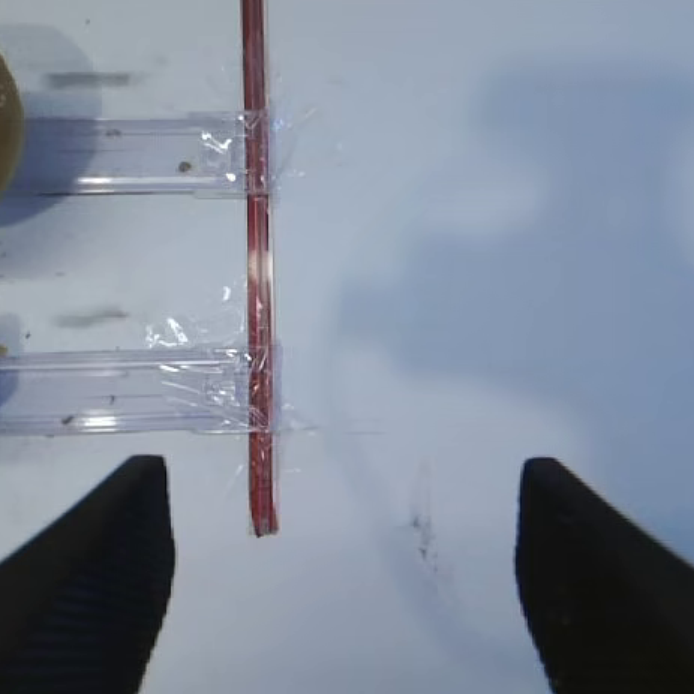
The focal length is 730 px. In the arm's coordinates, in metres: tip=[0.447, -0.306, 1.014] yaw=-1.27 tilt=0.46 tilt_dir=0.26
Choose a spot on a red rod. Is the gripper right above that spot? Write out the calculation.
Red rod: at (249, 60)
Where the gripper would land: (332, 423)
Gap right in the image: about -0.039 m
Gap up in the image: about 0.168 m
Image right, in the arm's axes = (cos(yaw), sin(yaw)) = (cos(-1.27), sin(-1.27)) = (0.296, -0.955)
Image up, in the arm's axes = (-sin(yaw), cos(yaw)) = (0.955, 0.296)
Move = gap right * image right + gap up * image up = -0.039 * (0.296, -0.955) + 0.168 * (0.955, 0.296) = (0.149, 0.087) m
Target = tip + move = (0.447, -0.306) + (0.149, 0.087) = (0.596, -0.219) m
Length of the move = sqrt(0.149^2 + 0.087^2) = 0.173 m
Lined up (within 0.02 m)? 0.173 >= 0.02, so no
